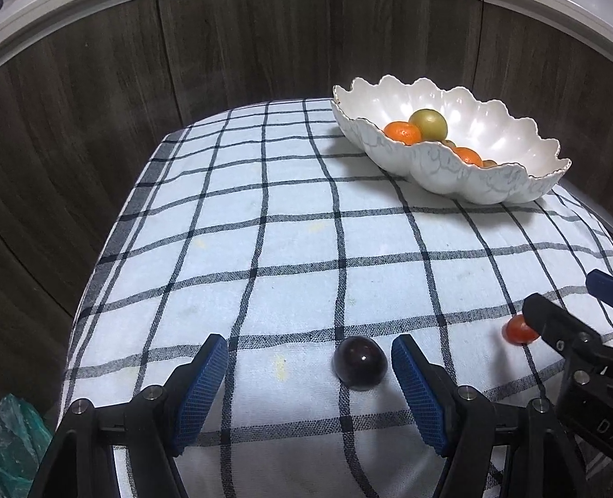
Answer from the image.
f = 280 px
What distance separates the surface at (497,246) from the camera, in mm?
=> 195 millimetres
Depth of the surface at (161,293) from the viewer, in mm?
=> 175 millimetres
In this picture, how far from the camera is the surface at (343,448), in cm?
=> 10.6 centimetres
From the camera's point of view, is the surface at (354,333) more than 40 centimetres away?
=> nope
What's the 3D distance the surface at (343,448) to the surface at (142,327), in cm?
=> 14.3 centimetres
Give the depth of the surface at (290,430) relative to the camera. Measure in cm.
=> 11.3 centimetres
